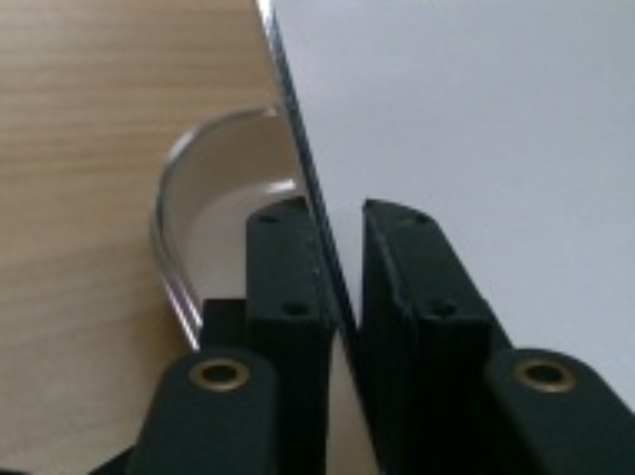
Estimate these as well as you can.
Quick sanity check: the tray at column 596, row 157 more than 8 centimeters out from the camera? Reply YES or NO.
YES
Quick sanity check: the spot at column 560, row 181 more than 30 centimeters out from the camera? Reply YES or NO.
NO
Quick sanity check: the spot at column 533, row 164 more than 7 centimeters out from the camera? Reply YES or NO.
YES
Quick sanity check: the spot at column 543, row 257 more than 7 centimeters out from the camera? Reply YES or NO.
YES
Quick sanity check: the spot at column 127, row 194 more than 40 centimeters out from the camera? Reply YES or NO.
NO
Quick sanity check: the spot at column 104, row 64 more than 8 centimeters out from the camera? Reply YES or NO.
YES
